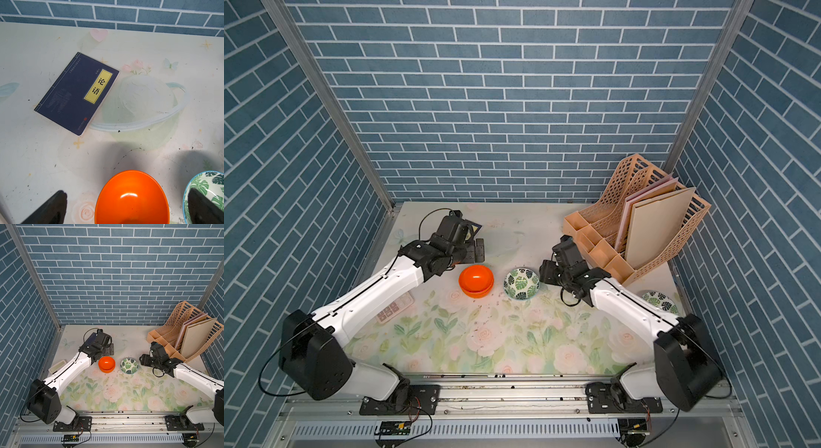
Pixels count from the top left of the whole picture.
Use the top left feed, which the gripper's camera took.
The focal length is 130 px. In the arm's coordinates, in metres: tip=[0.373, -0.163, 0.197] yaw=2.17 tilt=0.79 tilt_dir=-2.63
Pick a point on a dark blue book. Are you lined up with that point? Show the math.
Dark blue book: pixel (77, 93)
Where the gripper would land if it went straight down: (120, 175)
Gap right in the image ≈ -0.105 m
Gap up in the image ≈ 0.169 m
Image right, in the arm's axes = (cos(yaw), sin(yaw)) = (cos(2.17), sin(2.17)) = (-0.564, 0.826)
Image up, in the arm's axes = (-sin(yaw), cos(yaw)) = (-0.826, -0.564)
Move = gap right · image right + gap up · image up = -0.105 · (-0.564, 0.826) + 0.169 · (-0.826, -0.564) = (-0.080, -0.182) m
New position = tip + move = (0.373, -0.163) + (-0.080, -0.182) = (0.293, -0.345) m
Length of the move = √((-0.080)² + (-0.182)²) = 0.199 m
Lined up (within 0.02 m)? 0.199 ≥ 0.02, so no
